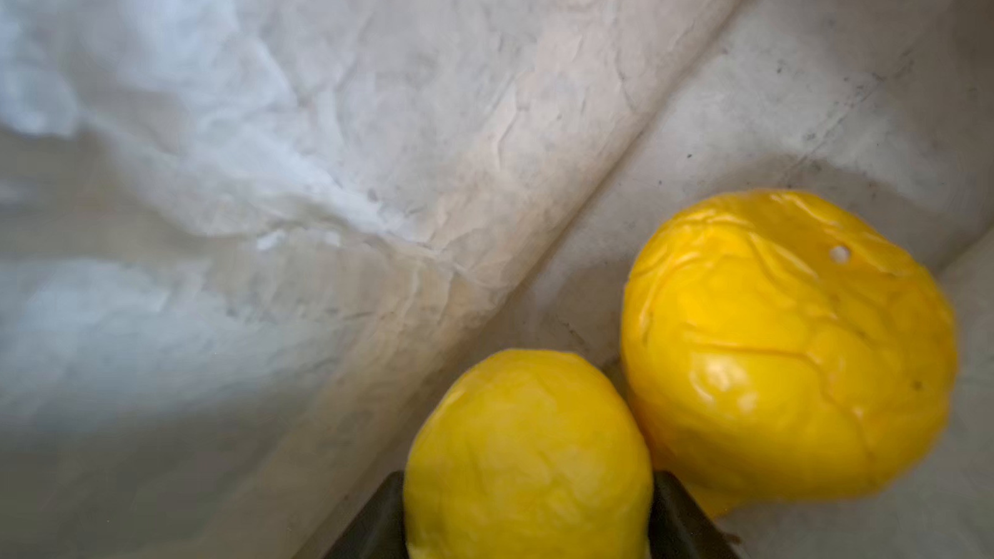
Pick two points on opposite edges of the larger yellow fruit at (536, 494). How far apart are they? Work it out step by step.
Physical size ≈ 4.8 cm
Endpoints: (403, 496), (651, 494)
Apparent size = sqrt((651 - 403)^2 + (496 - 494)^2) = 248 px
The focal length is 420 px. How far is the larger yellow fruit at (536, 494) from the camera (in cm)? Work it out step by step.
Depth = focal length * physical size / apparent size = 420 * 4.8 / 248 = 8.1 cm
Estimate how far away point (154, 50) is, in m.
0.047
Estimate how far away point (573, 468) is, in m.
0.076
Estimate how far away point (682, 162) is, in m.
0.132
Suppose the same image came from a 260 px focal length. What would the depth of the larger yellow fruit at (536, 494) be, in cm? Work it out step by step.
Depth = focal length * physical size / apparent size = 260 * 4.8 / 248 = 5.0 cm
